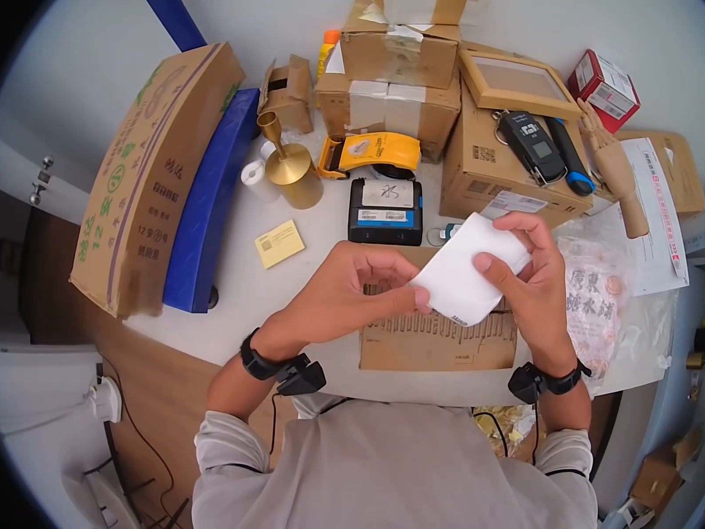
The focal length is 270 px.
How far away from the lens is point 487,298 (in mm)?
220

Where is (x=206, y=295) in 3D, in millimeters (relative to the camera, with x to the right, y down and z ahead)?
(-230, 48, 380)

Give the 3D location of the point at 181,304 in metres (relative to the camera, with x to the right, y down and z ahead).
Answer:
(-0.258, 0.059, 0.346)

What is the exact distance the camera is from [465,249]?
0.222 m

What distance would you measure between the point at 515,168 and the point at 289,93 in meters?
0.356

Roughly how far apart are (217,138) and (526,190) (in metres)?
0.476

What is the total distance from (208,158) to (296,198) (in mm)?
170

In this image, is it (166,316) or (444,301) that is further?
(166,316)

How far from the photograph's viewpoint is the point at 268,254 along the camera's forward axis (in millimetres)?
433

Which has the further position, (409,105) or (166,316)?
(166,316)

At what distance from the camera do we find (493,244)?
0.224m

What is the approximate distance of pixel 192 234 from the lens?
0.359 metres

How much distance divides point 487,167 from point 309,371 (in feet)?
1.012

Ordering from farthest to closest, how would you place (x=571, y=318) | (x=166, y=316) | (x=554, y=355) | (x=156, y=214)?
(x=166, y=316), (x=571, y=318), (x=156, y=214), (x=554, y=355)

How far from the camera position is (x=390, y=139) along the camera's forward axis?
1.225 feet

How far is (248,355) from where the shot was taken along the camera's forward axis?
25.9cm

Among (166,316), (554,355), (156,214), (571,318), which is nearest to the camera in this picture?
(554,355)

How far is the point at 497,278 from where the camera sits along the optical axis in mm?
210

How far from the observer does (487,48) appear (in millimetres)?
312

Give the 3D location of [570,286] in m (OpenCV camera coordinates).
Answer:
(0.374, 0.039, 0.357)

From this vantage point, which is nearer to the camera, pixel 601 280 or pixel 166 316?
pixel 601 280

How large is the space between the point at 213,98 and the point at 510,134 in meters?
0.448

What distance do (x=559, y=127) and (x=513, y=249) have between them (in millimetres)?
231
